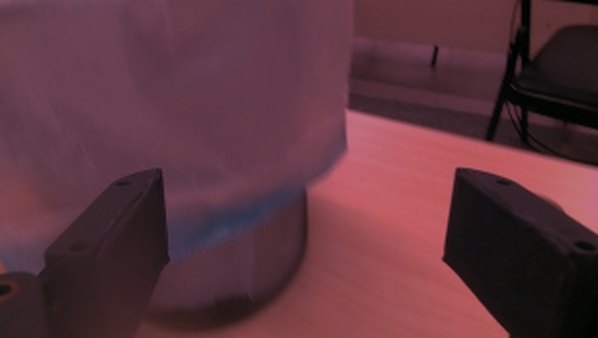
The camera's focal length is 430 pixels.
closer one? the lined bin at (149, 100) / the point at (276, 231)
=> the lined bin at (149, 100)
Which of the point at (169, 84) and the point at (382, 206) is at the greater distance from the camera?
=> the point at (382, 206)
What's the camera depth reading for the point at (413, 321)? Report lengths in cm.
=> 32.8 centimeters
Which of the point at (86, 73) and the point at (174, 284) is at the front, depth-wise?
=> the point at (86, 73)
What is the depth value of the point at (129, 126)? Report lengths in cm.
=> 18.5 centimeters
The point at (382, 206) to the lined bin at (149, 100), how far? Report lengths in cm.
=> 29.3 centimeters
